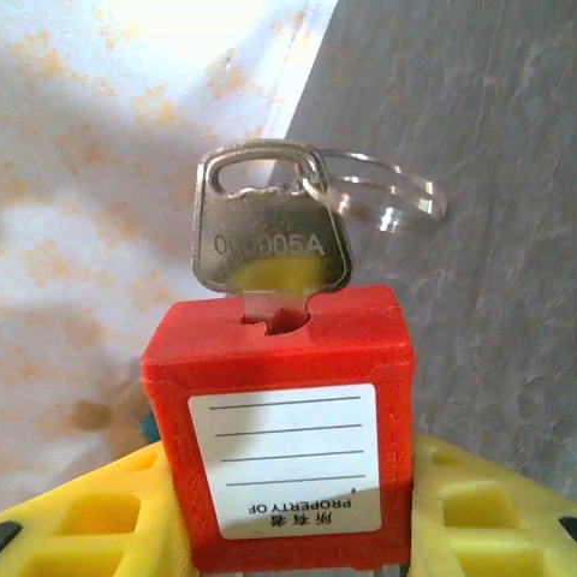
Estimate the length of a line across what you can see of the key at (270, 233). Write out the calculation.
True size ≈ 2.5 cm
Edges: (192, 257), (336, 215)
Size in the image = √((336 − 192)² + (257 − 215)²) = 150 px
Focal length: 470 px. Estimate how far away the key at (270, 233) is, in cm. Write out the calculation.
Distance = focal length × true size ÷ size in the image = 470 × 2.5 ÷ 150 = 7.8 cm
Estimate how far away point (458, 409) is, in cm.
24.5
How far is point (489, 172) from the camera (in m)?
0.271
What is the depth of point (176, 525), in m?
0.070
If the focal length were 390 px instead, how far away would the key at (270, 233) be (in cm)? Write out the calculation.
Distance = focal length × true size ÷ size in the image = 390 × 2.5 ÷ 150 = 6.5 cm
